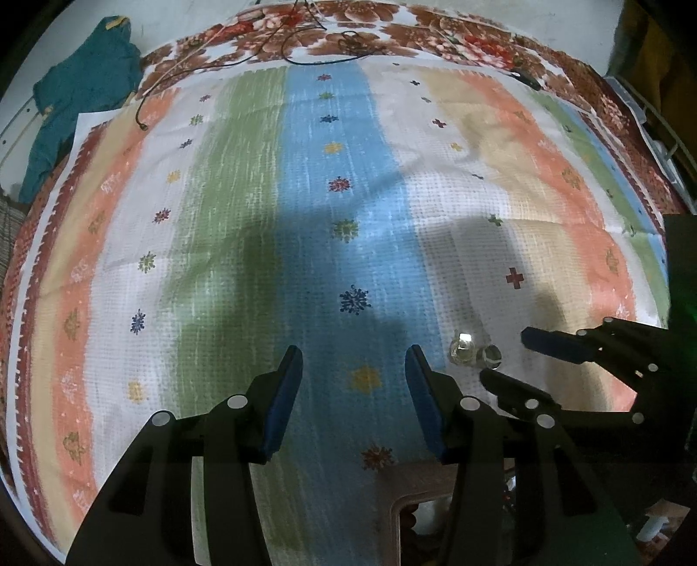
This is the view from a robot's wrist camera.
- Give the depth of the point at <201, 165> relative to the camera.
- 23.9cm
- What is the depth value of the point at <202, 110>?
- 28.1cm
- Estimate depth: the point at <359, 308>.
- 18.9cm
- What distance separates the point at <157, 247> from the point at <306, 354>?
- 17.4cm
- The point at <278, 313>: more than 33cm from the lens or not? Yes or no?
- No
